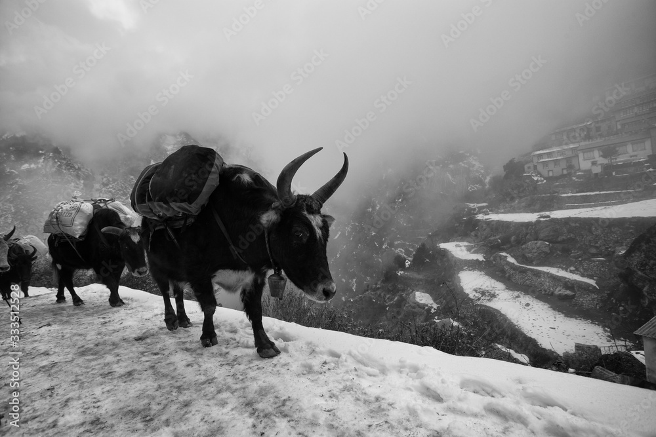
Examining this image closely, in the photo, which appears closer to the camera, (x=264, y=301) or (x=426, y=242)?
(x=264, y=301)

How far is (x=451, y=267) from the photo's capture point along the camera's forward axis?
52312 millimetres

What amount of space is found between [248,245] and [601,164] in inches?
3055

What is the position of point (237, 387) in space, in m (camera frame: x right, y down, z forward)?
(-0.79, 1.49, 2.49)

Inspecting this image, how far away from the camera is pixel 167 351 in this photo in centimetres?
336

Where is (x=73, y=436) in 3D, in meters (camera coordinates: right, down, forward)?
(-1.69, 1.45, 1.88)

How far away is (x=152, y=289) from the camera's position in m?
11.0

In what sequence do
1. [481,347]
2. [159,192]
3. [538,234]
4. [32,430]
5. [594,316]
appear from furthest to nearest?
[538,234], [594,316], [481,347], [159,192], [32,430]

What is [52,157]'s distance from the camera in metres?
38.4

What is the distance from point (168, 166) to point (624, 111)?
91.6m

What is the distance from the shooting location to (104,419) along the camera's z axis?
2.07 metres

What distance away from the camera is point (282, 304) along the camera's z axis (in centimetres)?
795

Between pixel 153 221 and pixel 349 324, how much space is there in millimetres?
4672

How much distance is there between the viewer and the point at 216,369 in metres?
2.83

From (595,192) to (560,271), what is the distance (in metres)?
25.0

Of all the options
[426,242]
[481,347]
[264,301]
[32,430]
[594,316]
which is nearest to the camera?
[32,430]

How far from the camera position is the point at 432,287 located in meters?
50.4

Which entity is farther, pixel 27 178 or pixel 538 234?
pixel 538 234

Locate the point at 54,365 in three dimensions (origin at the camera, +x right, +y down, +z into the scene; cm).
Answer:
(-294, 158, 304)

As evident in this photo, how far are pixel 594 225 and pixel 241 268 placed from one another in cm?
5736

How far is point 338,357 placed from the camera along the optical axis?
3.10 meters

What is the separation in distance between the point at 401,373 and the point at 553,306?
41618 millimetres
